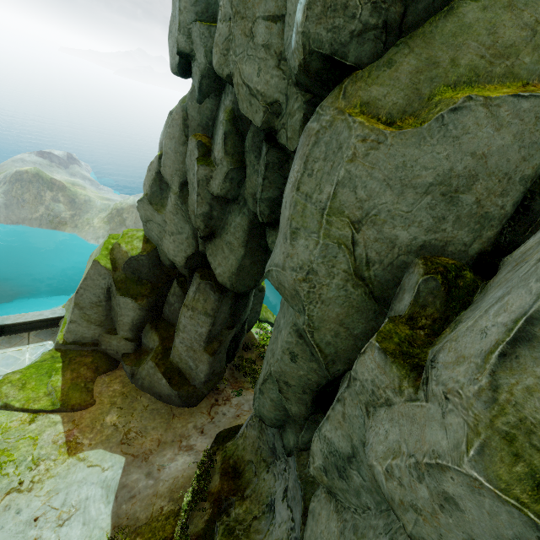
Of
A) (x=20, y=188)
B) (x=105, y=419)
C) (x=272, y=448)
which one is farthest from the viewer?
(x=20, y=188)

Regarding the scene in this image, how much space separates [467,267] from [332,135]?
7.73 feet

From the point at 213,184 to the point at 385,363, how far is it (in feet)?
25.9

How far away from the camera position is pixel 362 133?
10.4 ft

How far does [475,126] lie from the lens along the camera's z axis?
3029mm

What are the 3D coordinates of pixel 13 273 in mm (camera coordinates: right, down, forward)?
(-34702, 513, 36469)

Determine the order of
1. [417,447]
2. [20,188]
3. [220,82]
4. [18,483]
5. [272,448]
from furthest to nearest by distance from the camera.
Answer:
[20,188]
[18,483]
[220,82]
[272,448]
[417,447]

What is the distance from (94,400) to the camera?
505 inches

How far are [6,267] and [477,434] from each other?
51173 mm

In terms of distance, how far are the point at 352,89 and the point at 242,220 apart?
5.96 meters

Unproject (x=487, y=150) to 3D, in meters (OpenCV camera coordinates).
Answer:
(2.50, -1.37, 3.11)

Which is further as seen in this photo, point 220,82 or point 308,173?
point 220,82

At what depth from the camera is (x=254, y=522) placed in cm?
668

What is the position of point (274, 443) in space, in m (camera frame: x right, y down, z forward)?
(0.13, 4.77, 7.43)

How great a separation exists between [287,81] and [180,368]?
42.5ft

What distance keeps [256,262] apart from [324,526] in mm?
7522

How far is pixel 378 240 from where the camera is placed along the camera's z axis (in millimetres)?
3545

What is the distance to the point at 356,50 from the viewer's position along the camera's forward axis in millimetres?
3354

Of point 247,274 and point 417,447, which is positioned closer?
point 417,447

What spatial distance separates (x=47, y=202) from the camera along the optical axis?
42.0m

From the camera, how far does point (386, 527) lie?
2.70 meters

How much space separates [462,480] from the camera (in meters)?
1.66

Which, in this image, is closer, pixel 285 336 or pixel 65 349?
pixel 285 336
